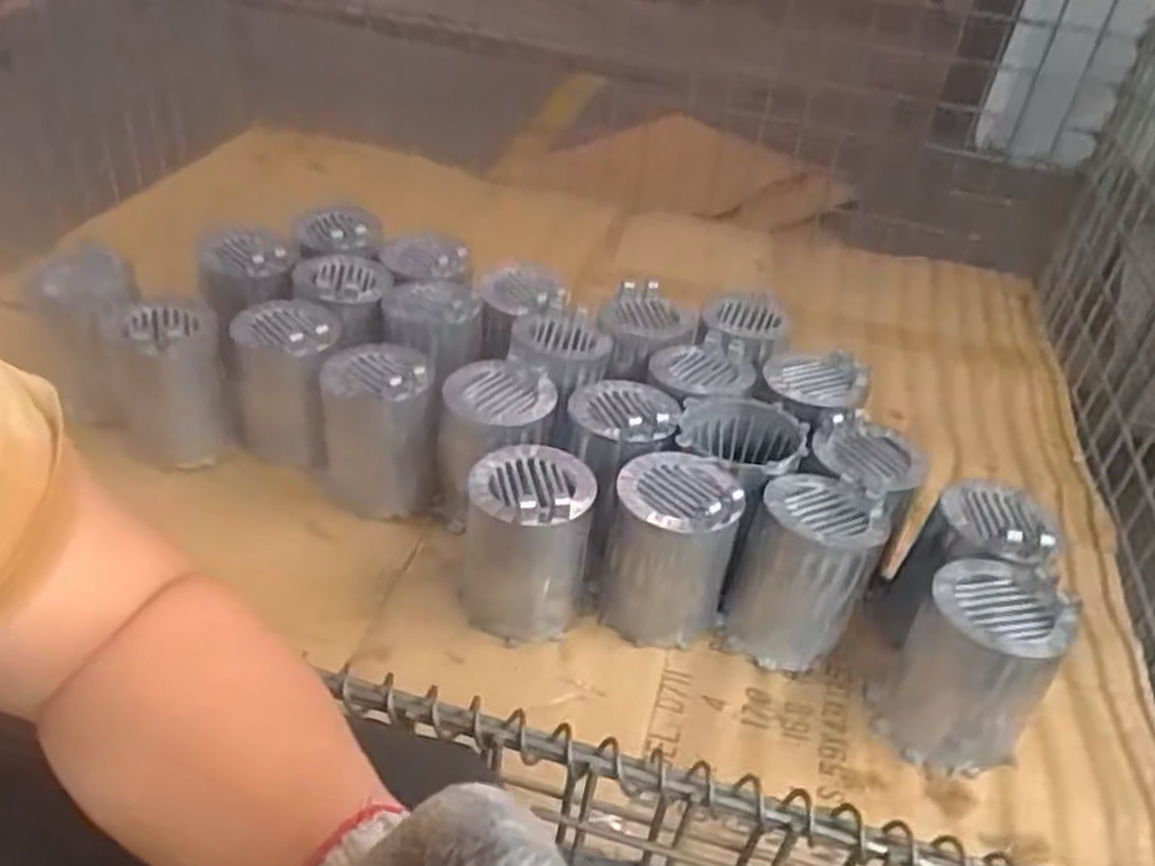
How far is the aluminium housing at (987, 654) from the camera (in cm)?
60.3
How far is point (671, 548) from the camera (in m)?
0.62
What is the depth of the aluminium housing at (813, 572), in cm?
66.1
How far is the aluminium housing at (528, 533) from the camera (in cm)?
65.2
